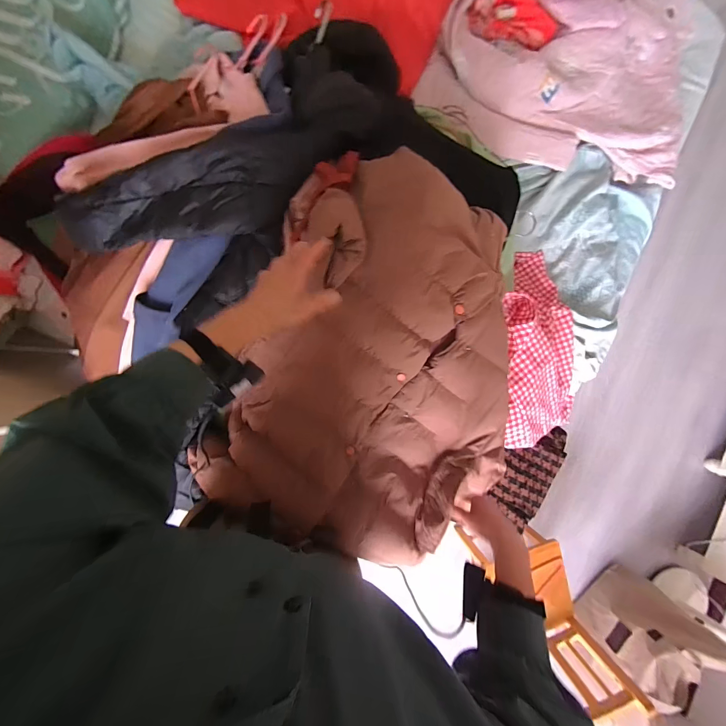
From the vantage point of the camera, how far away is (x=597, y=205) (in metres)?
0.921

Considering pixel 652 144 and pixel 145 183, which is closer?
pixel 145 183

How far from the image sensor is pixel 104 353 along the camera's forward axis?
703 mm

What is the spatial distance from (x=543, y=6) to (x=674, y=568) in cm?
211.3

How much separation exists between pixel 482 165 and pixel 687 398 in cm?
154.8

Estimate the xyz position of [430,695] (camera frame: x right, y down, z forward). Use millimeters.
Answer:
(52, 254, 244)

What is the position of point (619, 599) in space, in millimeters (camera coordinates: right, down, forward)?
(976, 901, 1220)

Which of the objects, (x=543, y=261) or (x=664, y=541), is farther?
(x=664, y=541)

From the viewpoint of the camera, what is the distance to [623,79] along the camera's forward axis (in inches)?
36.86

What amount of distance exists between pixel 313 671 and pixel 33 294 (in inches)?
43.31

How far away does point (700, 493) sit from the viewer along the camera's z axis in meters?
1.419

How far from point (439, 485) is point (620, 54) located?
1276mm

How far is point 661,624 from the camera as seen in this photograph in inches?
43.86

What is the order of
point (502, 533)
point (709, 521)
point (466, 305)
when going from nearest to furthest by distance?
point (502, 533)
point (466, 305)
point (709, 521)

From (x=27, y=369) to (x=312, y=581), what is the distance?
3.469 feet

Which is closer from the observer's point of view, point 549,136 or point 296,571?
point 296,571

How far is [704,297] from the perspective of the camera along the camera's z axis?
1438mm

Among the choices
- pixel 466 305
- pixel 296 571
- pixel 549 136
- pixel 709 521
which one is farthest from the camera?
pixel 709 521

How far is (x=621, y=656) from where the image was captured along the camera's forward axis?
1.145m

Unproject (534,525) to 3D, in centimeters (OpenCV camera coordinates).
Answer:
(80.9, 76.6, 151.1)

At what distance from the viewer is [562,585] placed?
107.8 cm

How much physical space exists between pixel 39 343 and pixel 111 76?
703mm

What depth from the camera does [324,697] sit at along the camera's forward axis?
194mm
